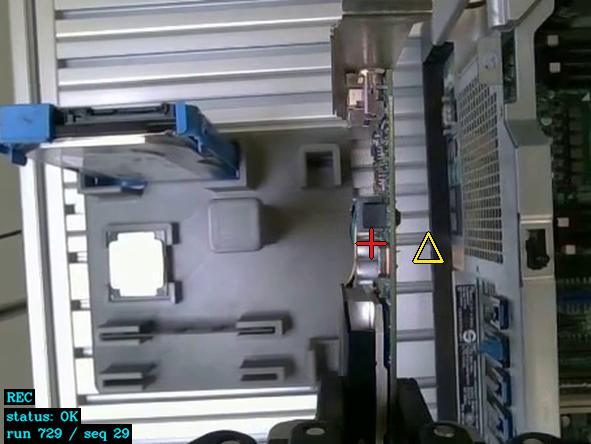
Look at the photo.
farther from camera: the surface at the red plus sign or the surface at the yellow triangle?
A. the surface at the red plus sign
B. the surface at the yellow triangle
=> B
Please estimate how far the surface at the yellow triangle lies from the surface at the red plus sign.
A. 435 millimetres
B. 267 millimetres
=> B
